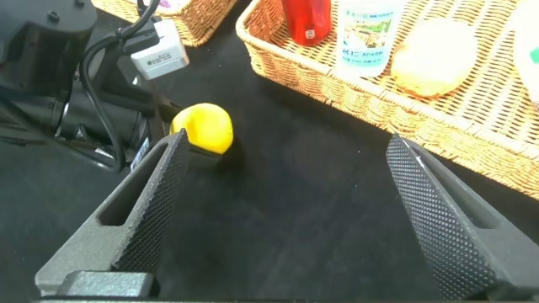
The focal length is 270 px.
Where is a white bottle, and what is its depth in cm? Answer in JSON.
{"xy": [369, 17], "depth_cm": 24.1}
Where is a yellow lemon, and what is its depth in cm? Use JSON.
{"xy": [205, 121], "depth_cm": 29.8}
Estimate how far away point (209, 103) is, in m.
0.373
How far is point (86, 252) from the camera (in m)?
0.071
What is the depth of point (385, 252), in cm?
26.3
